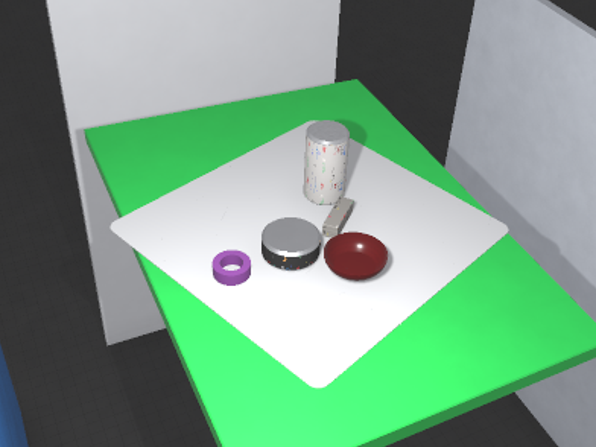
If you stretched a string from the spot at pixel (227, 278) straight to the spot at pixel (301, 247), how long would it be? 11 centimetres
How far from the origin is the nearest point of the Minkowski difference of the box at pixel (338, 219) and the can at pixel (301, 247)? 2 centimetres
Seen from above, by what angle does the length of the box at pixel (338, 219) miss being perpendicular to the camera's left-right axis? 21°
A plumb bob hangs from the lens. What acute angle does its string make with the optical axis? 50°
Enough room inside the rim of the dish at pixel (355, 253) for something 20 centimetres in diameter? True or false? false
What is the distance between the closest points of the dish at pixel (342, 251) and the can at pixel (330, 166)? 9 centimetres
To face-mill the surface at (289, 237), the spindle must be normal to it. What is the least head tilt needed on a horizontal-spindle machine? 90°
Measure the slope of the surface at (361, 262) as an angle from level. 1°
